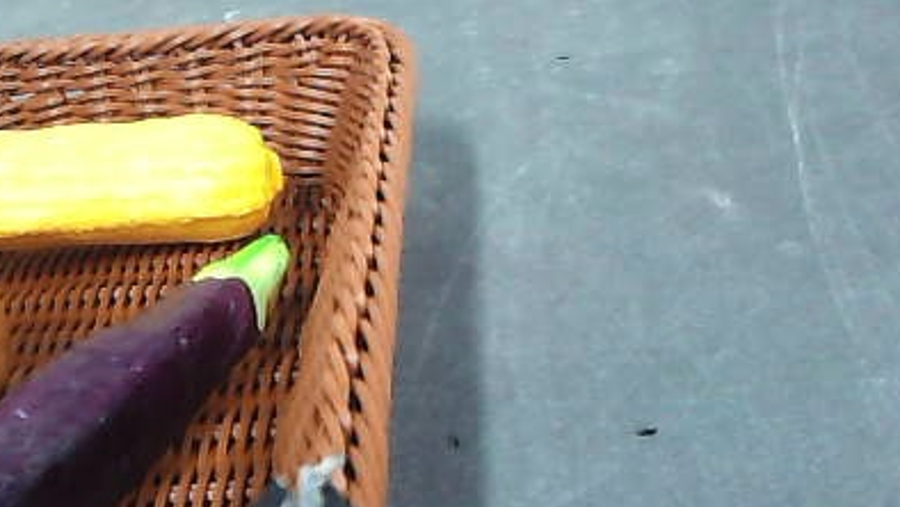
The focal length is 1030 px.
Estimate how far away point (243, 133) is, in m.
0.339
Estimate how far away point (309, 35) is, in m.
0.372
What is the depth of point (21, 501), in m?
0.226
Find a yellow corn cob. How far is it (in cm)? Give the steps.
Position in the image: (190, 176)
Edge pixels: (69, 126), (73, 243)
Size in pixels = √((73 − 69)² + (243 − 126)²) = 117 px
Actual size ≈ 3.9 cm
Depth = focal length × actual size ÷ size in pixels = 1030 × 3.9 ÷ 117 = 34.3 cm
